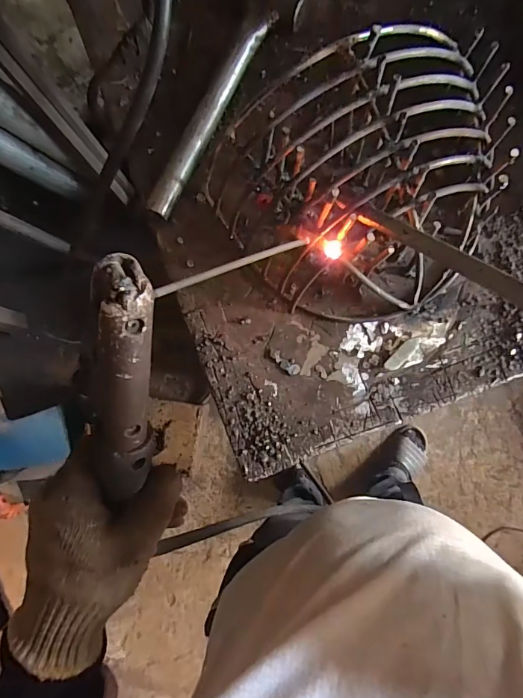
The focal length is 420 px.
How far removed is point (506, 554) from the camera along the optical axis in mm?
1179

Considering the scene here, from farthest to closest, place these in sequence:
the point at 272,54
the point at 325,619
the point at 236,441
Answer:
the point at 272,54
the point at 236,441
the point at 325,619

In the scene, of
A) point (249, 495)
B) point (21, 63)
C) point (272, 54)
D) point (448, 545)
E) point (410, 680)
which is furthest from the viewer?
point (249, 495)

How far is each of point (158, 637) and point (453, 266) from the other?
1.370 metres

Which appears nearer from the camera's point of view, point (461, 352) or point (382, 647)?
point (382, 647)

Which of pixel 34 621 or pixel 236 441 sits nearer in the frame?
pixel 34 621

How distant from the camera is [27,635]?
25.5cm

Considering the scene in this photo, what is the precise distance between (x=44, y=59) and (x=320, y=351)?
1015 mm

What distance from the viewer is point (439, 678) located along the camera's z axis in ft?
0.711

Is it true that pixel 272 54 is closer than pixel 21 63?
Yes

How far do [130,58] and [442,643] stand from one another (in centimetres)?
50.0

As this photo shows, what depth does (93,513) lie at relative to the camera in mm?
262

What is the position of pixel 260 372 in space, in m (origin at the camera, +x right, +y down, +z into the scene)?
(-0.001, 0.021, 0.368)

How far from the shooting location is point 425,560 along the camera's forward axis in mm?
275

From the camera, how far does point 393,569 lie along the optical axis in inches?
10.60

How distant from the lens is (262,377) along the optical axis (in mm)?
367

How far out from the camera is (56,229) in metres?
1.412

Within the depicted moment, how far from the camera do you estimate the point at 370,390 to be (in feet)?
1.198

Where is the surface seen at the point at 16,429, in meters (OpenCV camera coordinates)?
(-0.570, 0.187, 0.978)

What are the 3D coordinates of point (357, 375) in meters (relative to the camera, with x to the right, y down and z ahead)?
(0.084, 0.023, 0.367)

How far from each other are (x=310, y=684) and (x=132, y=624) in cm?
123.1

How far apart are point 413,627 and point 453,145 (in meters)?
0.389

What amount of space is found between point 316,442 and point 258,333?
0.106m
